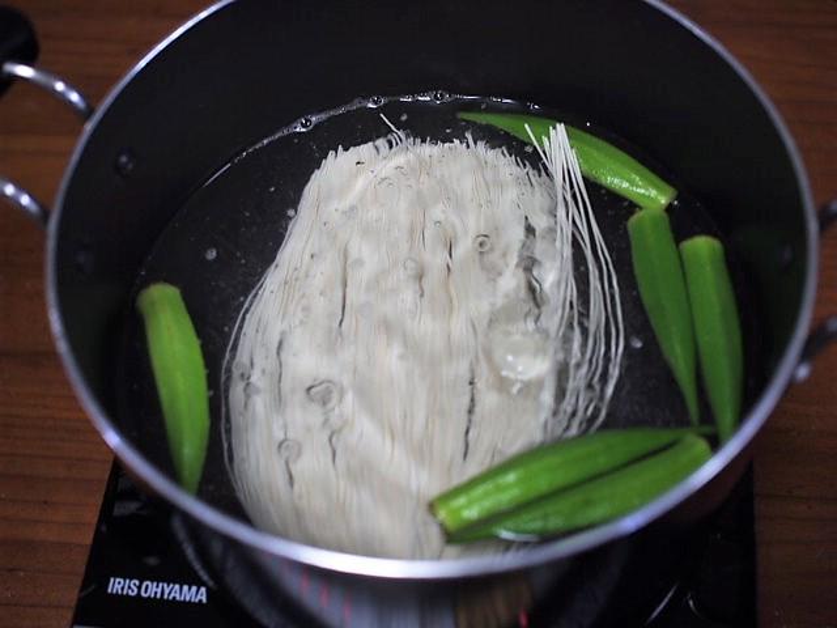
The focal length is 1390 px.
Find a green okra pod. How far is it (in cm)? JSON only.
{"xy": [546, 472], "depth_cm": 41.1}
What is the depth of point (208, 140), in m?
0.491
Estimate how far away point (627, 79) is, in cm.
47.9
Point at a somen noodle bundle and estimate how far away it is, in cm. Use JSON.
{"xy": [417, 340], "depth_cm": 45.2}
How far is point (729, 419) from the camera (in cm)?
42.6
